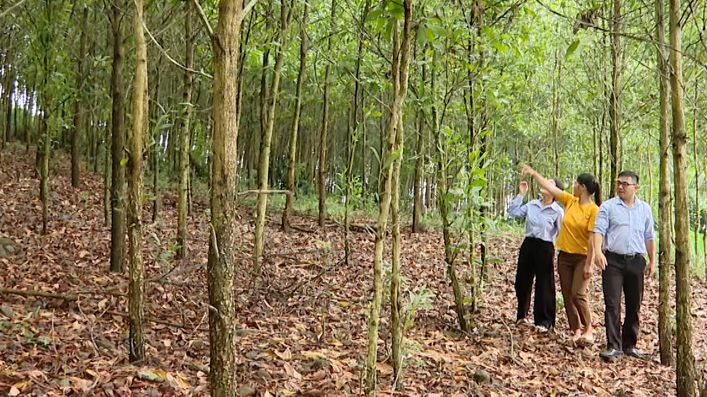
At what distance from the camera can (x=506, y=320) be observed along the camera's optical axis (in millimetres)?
7520

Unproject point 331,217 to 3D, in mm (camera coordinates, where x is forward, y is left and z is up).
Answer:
(15440, 524, -481)

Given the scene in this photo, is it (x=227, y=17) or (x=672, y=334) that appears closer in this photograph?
(x=227, y=17)

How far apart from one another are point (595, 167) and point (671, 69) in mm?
9287

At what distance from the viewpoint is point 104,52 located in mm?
13457

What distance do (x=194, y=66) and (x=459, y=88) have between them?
424 cm

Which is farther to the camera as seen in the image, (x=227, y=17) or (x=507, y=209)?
(x=507, y=209)

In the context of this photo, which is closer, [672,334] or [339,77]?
[672,334]

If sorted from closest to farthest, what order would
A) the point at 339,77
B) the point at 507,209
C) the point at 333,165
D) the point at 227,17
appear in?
the point at 227,17 < the point at 507,209 < the point at 339,77 < the point at 333,165

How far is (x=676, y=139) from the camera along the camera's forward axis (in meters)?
4.57

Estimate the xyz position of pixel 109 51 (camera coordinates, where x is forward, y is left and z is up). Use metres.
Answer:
(13.50, 5.23, 3.20)

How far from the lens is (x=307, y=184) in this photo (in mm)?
22224

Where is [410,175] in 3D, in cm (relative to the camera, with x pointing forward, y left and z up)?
(2570, -251, 100)

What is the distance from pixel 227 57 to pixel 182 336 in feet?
12.6

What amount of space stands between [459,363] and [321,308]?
210cm

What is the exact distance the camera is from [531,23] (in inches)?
368

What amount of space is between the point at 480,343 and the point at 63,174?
12.3 m

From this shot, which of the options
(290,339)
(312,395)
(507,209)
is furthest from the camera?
(507,209)

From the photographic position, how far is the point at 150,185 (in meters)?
16.1

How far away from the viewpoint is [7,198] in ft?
36.4

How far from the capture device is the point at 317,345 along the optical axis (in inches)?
234

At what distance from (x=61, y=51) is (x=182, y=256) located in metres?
5.24

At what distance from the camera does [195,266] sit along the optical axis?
8.15 meters
